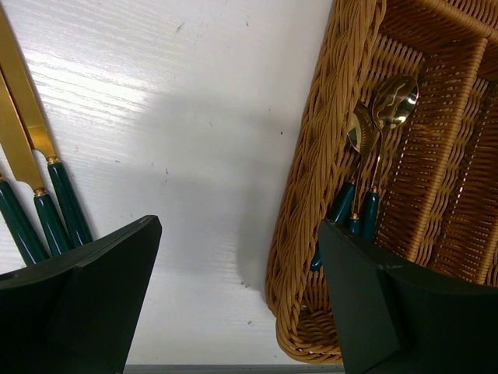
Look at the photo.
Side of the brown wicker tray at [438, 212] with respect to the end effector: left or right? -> Right.
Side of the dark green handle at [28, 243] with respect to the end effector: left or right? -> Left.
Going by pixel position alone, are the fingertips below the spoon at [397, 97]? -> Yes.
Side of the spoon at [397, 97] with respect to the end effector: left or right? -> Right.
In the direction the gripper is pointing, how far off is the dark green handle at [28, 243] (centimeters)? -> 1.8 cm.
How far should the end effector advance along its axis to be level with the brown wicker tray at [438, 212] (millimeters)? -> 100 mm.
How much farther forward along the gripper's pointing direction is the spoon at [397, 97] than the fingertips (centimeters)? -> 13.6 cm.
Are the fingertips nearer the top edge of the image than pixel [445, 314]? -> Yes.
